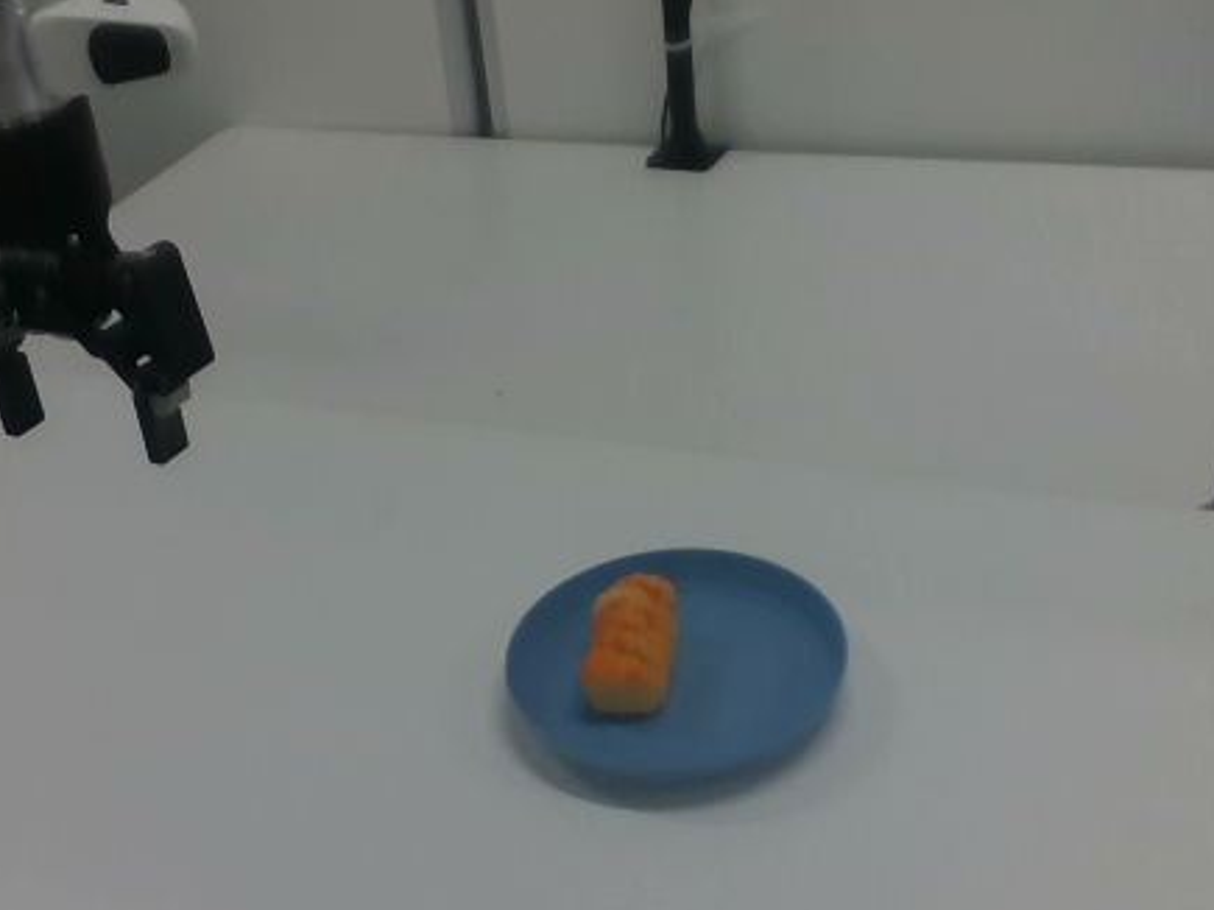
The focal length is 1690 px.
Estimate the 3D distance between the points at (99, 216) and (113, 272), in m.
0.025
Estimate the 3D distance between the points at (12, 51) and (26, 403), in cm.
20.2
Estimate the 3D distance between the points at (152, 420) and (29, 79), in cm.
16.1
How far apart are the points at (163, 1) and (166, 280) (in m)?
0.118
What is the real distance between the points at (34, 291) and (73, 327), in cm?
2.3
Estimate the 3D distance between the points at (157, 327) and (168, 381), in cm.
2.6
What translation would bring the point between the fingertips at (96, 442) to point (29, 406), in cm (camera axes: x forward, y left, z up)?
1.7, 3.7, 1.8
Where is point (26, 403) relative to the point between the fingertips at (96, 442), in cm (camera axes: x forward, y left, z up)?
1.5, 3.8, 2.0
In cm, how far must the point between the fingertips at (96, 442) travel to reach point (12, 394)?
4.9
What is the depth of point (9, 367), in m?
0.816
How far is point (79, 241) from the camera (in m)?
0.734
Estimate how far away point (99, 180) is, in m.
0.738
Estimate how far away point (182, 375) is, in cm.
74.7
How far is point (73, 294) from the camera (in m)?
0.750
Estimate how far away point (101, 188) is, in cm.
74.1
